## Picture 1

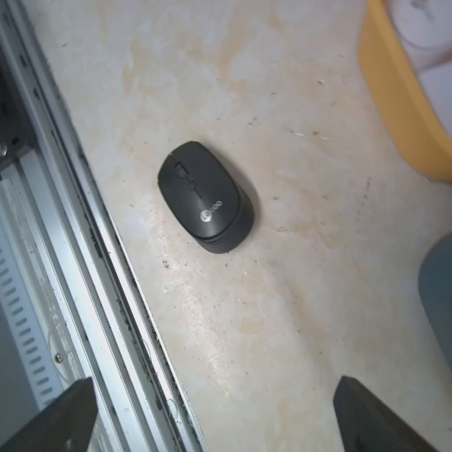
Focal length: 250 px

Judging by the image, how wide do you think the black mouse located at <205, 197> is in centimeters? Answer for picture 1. 5.5 cm
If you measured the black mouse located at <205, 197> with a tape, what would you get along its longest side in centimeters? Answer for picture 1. 9.5 cm
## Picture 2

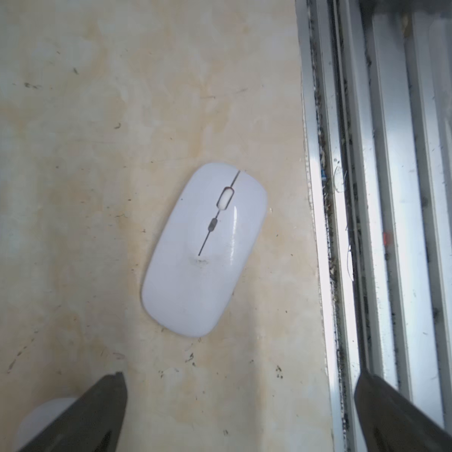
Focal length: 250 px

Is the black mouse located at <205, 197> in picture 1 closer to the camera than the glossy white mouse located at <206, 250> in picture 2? no
